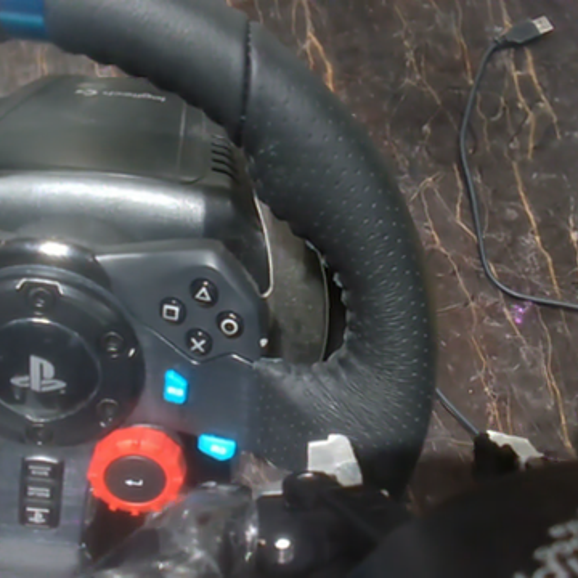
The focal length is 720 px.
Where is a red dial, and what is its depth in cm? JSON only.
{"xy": [137, 468], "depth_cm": 26.7}
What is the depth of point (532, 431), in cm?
42.9
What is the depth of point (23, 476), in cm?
27.8
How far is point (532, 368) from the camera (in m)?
0.44
